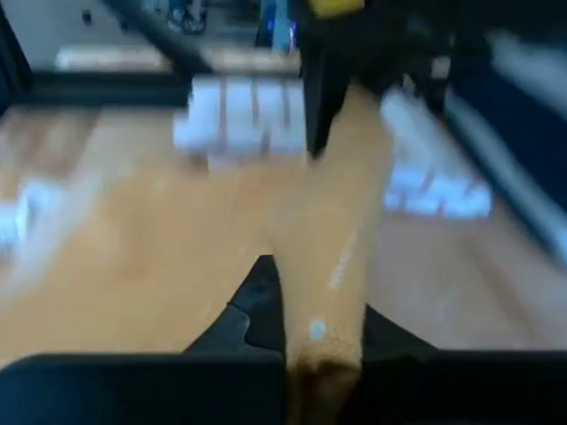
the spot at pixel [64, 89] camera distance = 399 mm.
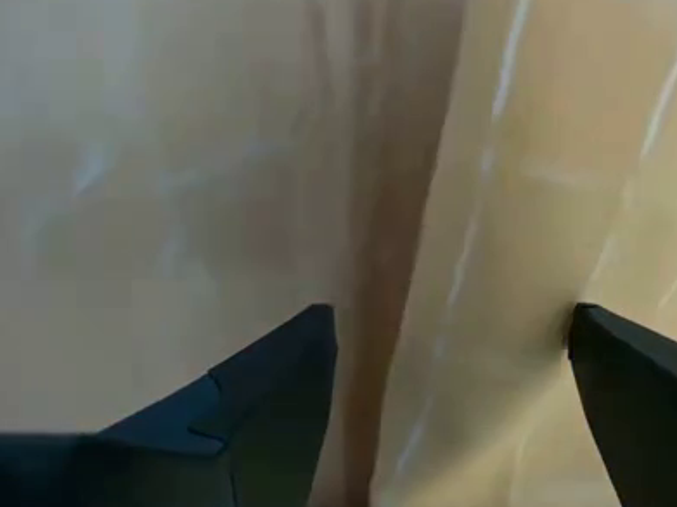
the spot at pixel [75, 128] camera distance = 111 mm.
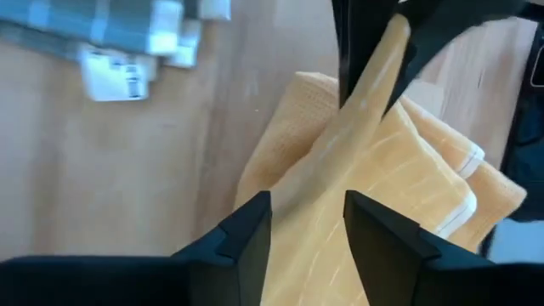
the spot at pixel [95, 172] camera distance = 193 mm.
